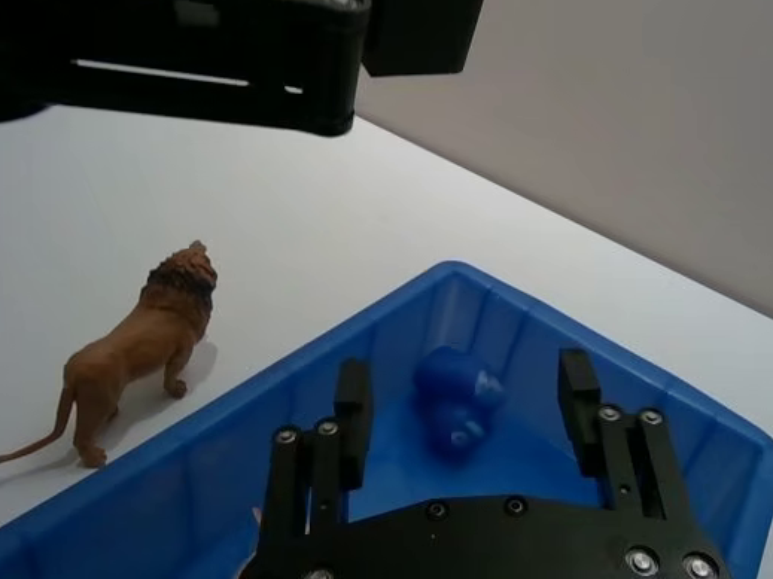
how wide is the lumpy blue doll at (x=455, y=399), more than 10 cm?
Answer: no
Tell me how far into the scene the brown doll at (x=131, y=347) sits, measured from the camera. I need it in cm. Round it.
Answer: About 26 cm from the camera.
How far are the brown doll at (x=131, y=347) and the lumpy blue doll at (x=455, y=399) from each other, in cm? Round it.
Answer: Best guess: 15 cm.
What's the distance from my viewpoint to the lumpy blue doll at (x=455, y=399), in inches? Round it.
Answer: It's roughly 11 in from the lens.
